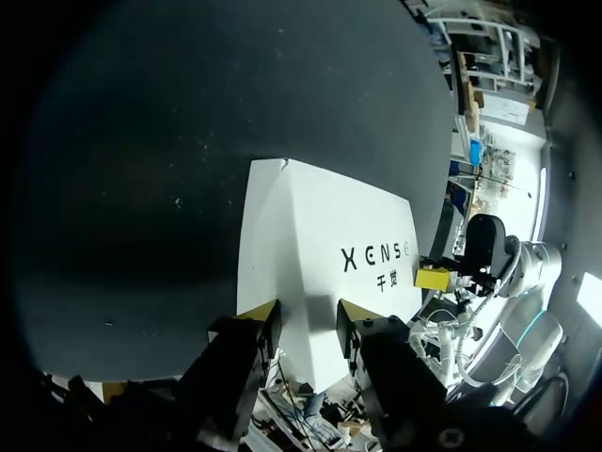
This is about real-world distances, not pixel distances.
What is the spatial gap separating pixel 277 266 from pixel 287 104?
120mm

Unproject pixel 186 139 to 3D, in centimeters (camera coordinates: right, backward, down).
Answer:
(-7.5, -9.4, -5.7)

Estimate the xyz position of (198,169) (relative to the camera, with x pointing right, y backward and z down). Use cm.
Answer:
(-7.0, -10.6, -4.0)

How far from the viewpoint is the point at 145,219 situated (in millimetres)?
90

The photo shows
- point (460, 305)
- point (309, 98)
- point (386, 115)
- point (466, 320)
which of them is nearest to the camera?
point (309, 98)

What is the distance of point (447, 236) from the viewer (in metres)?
0.923

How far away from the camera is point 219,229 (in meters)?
0.128

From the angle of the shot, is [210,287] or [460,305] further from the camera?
[460,305]

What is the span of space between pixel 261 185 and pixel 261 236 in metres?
0.033

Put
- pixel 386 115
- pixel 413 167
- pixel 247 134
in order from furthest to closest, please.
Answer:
pixel 413 167
pixel 386 115
pixel 247 134

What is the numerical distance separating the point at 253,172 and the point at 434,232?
634 millimetres

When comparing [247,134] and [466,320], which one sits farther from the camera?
[466,320]

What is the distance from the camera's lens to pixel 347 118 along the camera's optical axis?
17.4cm

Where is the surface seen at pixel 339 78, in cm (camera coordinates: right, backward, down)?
(2.9, -15.1, -15.2)

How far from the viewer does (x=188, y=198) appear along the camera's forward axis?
10.7 centimetres

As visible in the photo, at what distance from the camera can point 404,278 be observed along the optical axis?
0.200m

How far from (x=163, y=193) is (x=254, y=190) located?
61 mm

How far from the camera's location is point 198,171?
0.106 m

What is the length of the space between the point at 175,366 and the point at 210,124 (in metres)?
0.207

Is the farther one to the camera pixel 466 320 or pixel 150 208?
pixel 466 320

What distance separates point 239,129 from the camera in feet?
0.376

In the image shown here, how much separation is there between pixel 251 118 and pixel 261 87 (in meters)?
0.026

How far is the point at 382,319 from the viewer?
82 mm
